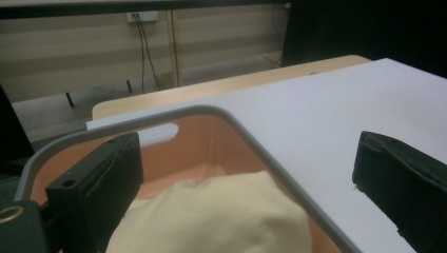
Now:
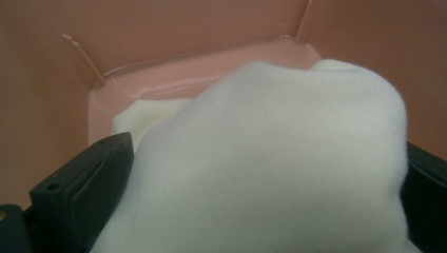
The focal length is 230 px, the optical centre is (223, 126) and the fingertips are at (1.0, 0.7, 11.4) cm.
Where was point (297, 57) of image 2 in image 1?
[211, 174]
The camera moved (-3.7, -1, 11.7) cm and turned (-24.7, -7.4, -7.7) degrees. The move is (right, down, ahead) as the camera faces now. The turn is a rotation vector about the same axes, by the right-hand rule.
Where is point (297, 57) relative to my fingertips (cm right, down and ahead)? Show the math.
Same point in image 1: (211, 174)
Lens distortion: small
With the camera's turn undone = (211, 174) rotated by (24.7, 7.4, 7.7) degrees = (242, 73)
Parallax in x = 242 - 297 = -55 px
Pixels from centre = 242 - 223 = 19 px
Depth = (focal length * move right - pixels from centre * move ahead) / parallax = (230 * (-3.7) - 19 * 11.7) / (-55) = (-851 - 222.3) / (-55) = -1073.3 / (-55) = 19.5 cm
Right of the camera = (x - centre x) * depth / focal length = (297 - 223) * 19.5 / 230 = 6.3 cm
Down from the camera = (y - centre y) * depth / focal length = (57 - 126) * 19.5 / 230 = -5.8 cm
Offset = (right, down, depth) - fingertips = (6.3, -5.8, 19.5) - (1.0, 0.7, 11.4) = (5.3, -6.5, 8.1) cm
Is that point where the fingertips would close? no
